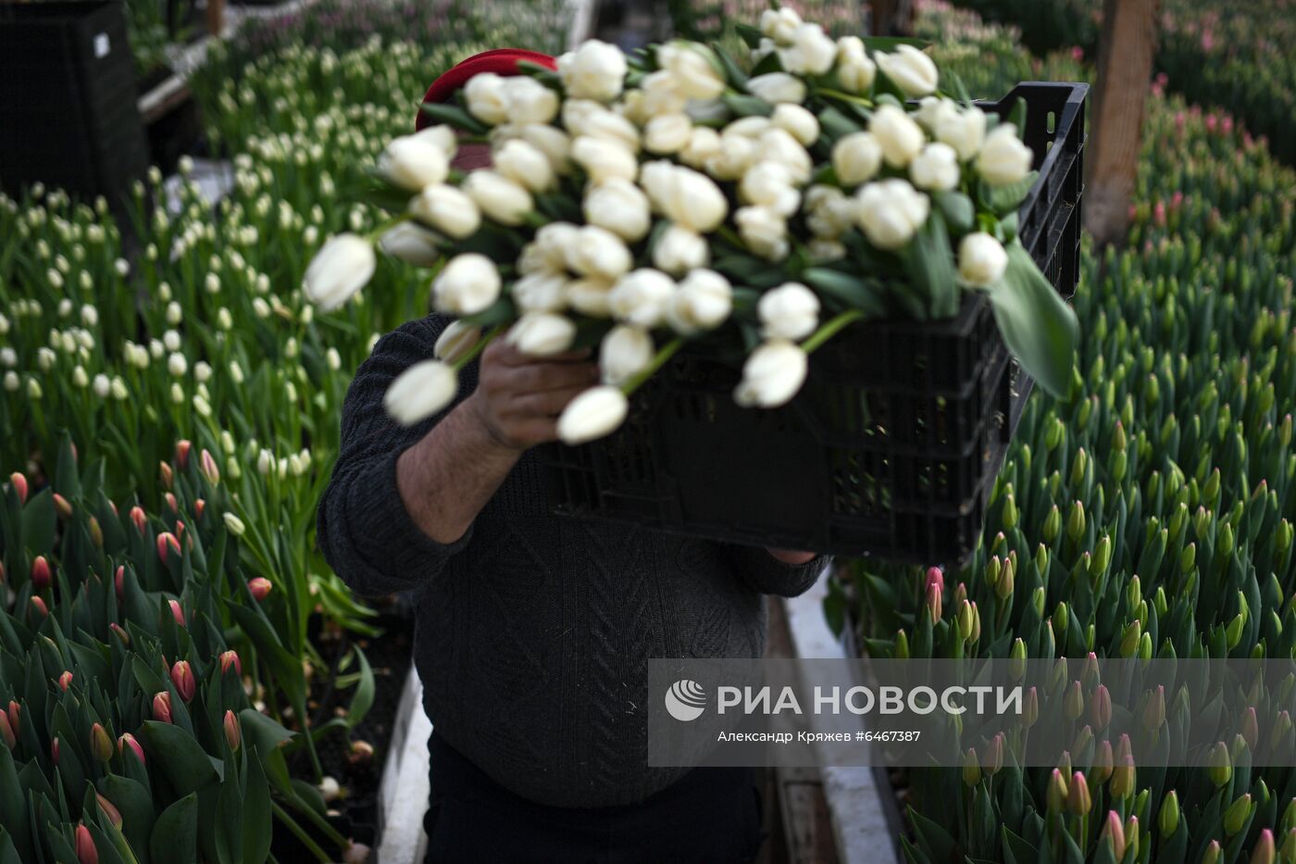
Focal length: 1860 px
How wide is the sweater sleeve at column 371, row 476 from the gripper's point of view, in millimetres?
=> 159 millimetres
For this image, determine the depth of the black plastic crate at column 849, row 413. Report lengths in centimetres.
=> 178.0 centimetres
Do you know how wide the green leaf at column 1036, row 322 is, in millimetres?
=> 67 millimetres
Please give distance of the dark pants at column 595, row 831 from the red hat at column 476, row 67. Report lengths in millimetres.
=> 946 millimetres
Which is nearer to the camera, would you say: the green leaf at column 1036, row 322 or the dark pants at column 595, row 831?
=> the green leaf
